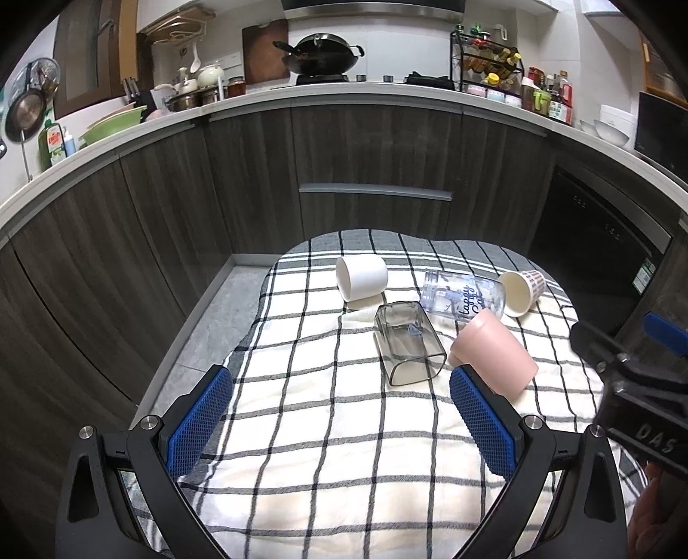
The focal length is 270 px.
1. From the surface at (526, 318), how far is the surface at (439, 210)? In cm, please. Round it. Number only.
69
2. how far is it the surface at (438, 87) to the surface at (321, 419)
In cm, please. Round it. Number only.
117
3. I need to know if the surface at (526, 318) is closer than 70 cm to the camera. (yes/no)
yes
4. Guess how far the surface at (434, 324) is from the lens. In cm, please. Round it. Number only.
38
